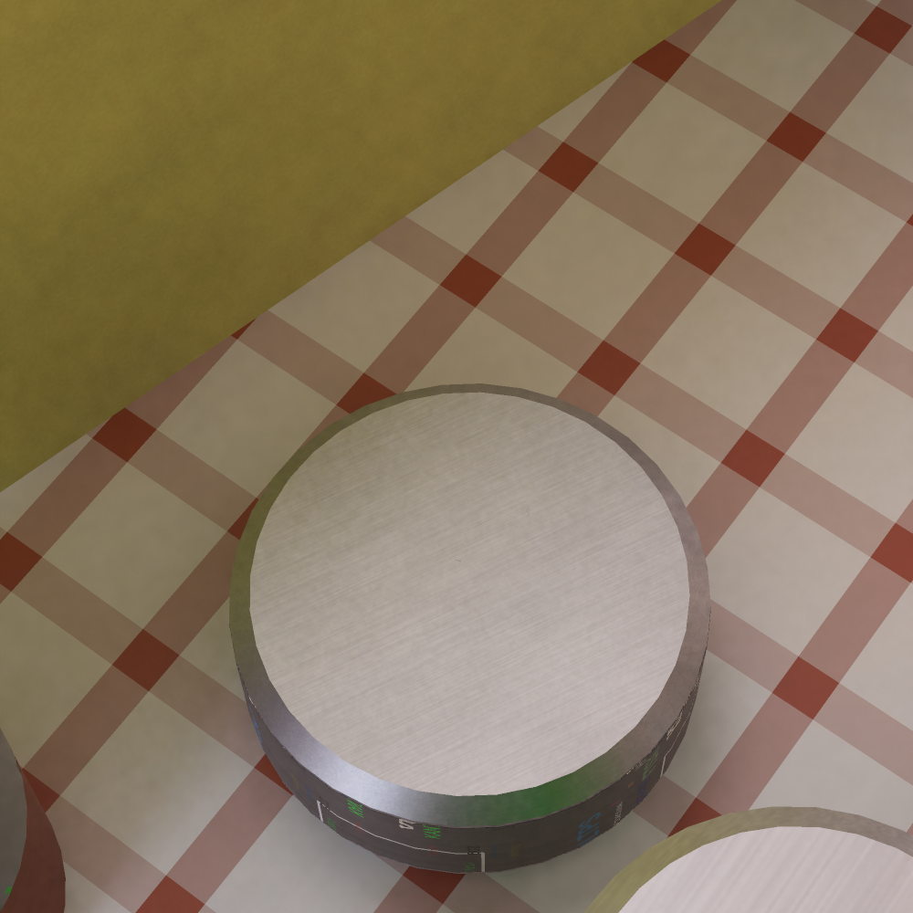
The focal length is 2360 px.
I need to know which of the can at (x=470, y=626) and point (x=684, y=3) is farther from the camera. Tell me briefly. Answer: It's point (x=684, y=3).
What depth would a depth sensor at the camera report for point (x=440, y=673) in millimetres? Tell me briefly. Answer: Maybe 405 mm.
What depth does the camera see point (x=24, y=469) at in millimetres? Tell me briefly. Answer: Somewhere near 461 mm.
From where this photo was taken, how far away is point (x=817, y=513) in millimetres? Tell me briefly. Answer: Roughly 456 mm.
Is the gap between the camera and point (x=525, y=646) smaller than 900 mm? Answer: Yes
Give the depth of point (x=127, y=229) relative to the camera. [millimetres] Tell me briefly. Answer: Somewhere near 422 mm.
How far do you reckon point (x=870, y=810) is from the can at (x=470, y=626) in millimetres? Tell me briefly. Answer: They're about 83 mm apart.
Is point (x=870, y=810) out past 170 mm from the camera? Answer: Yes
